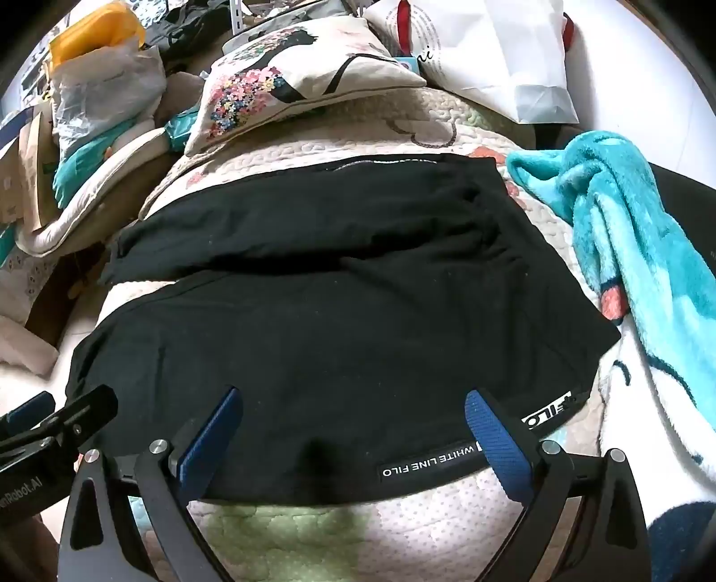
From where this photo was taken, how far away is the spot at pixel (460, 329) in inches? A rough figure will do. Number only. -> 7
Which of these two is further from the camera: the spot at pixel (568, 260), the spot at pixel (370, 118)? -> spot at pixel (370, 118)
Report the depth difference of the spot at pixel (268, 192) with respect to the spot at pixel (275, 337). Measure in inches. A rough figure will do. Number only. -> 4
